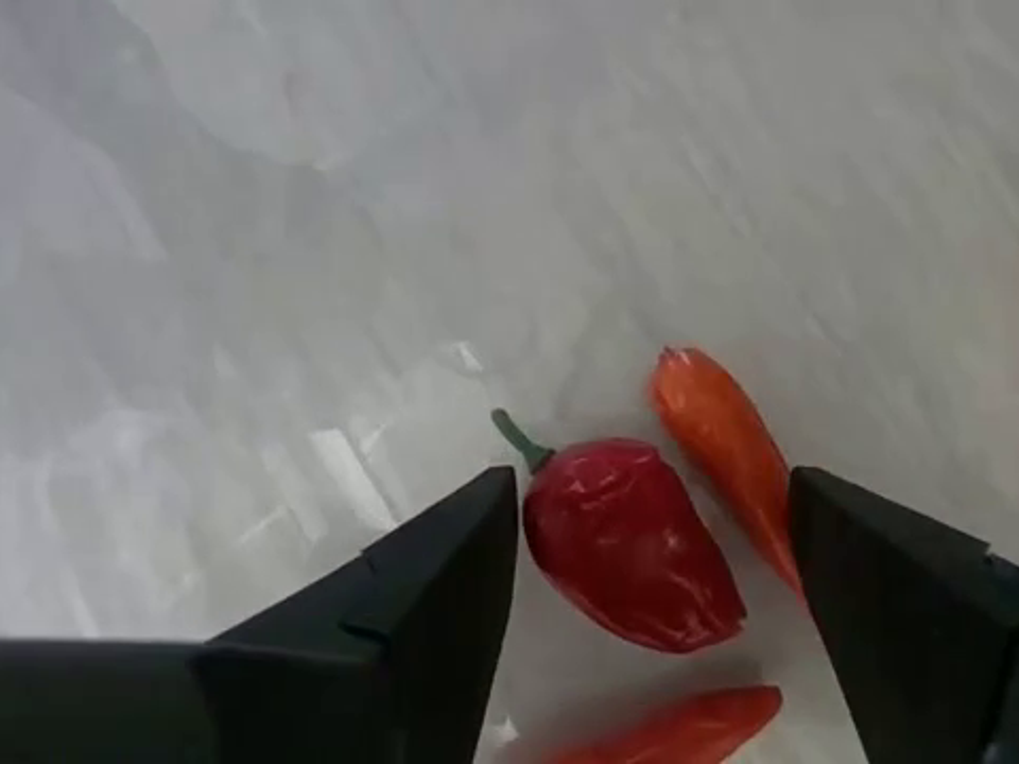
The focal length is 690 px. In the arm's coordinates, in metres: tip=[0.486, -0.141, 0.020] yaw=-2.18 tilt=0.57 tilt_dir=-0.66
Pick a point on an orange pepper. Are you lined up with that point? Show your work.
Orange pepper: at (731, 450)
Where the gripper would land: (661, 509)
Error right in the image: about 0.011 m
Error up in the image: about 0.009 m
Image right, in the arm's axes = (cos(yaw), sin(yaw)) = (cos(-2.18), sin(-2.18)) = (-0.572, -0.820)
Image up, in the arm's axes = (-sin(yaw), cos(yaw)) = (0.820, -0.572)
Move = error right * image right + error up * image up = 0.011 * (-0.572, -0.820) + 0.009 * (0.820, -0.572) = (0.001, -0.014) m
Goal = tip + move = (0.486, -0.141) + (0.001, -0.014) = (0.487, -0.155) m
Length of the move = sqrt(0.001^2 + (-0.014)^2) = 0.014 m
Lined up (within 0.02 m)? 0.014 < 0.02, so yes
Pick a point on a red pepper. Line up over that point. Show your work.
Red pepper: at (631, 544)
Where the gripper would land: (661, 509)
Error right in the image: about -0.006 m
Error up in the image: about -0.005 m
Image right, in the arm's axes = (cos(yaw), sin(yaw)) = (cos(-2.18), sin(-2.18)) = (-0.572, -0.820)
Image up, in the arm's axes = (-sin(yaw), cos(yaw)) = (0.820, -0.572)
Move = error right * image right + error up * image up = -0.006 * (-0.572, -0.820) + (-0.005) * (0.820, -0.572) = (-0.001, 0.008) m
Goal = tip + move = (0.486, -0.141) + (-0.001, 0.008) = (0.485, -0.133) m
Length of the move = sqrt((-0.001)^2 + 0.008^2) = 0.008 m
Lined up to begin with (within 0.02 m)? 0.008 < 0.02, so yes
